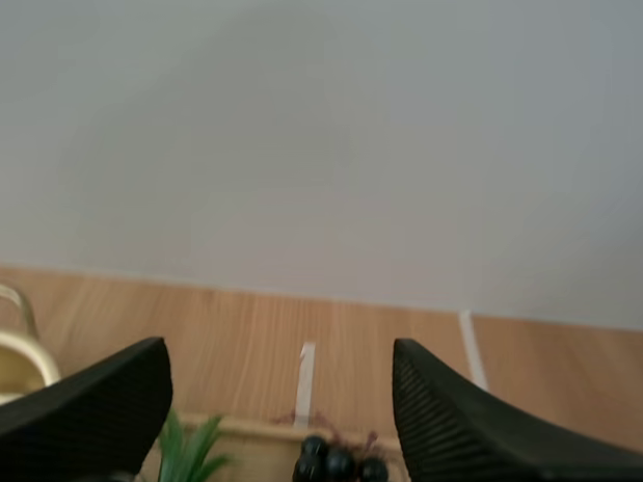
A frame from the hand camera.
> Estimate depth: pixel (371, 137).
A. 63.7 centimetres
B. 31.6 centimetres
B
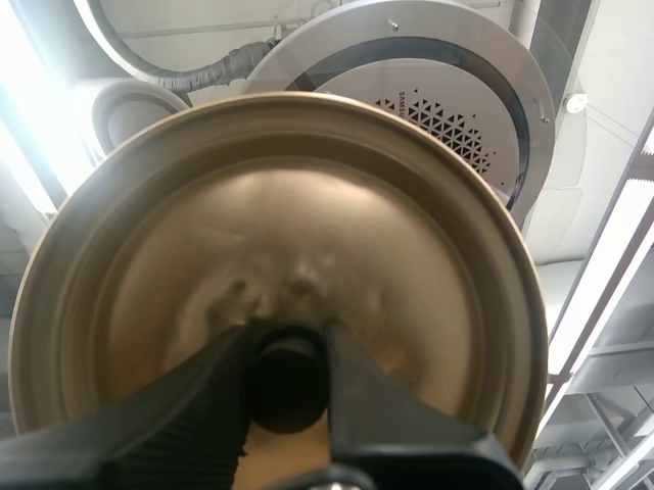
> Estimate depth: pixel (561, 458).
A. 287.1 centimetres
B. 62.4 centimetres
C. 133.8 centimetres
A
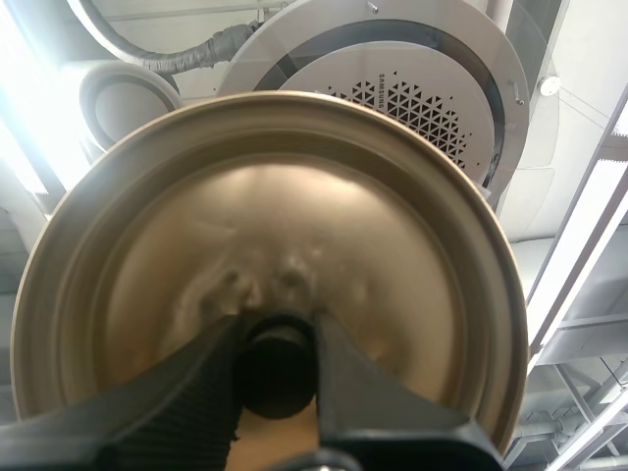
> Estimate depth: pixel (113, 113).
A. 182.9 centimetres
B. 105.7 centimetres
B
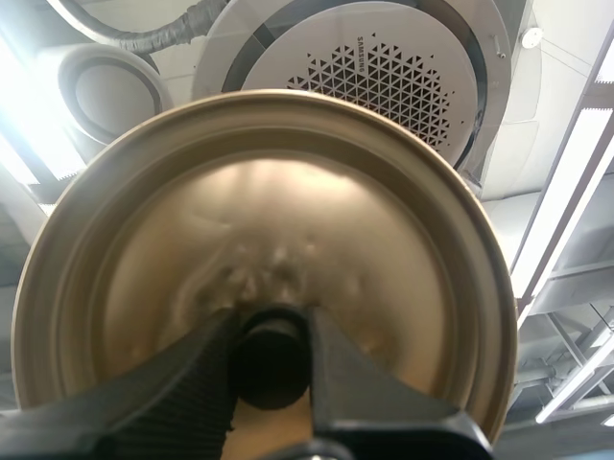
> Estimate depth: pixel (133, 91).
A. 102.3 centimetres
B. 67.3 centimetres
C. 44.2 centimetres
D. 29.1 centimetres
A
